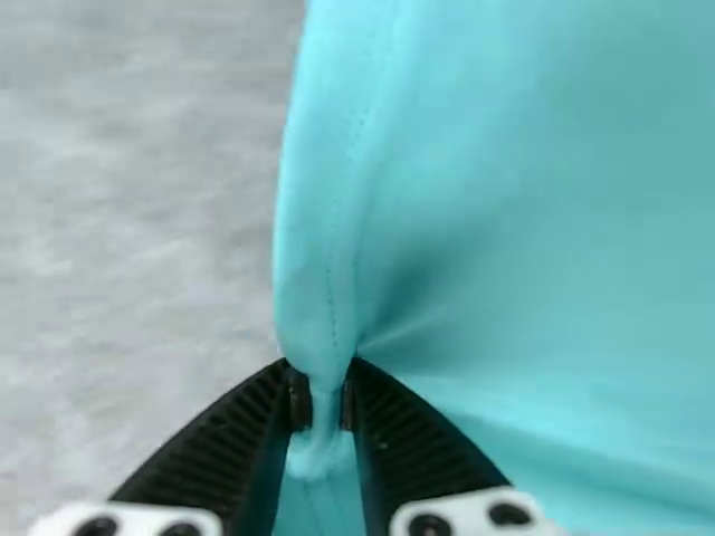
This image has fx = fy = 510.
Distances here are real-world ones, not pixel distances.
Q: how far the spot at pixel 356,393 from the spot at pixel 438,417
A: 1.7 cm
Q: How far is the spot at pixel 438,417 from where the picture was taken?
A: 9.5 cm
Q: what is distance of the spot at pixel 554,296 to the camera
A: 12.6 cm
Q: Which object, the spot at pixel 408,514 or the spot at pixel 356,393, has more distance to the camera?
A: the spot at pixel 356,393
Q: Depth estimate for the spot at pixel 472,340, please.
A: 13.1 cm
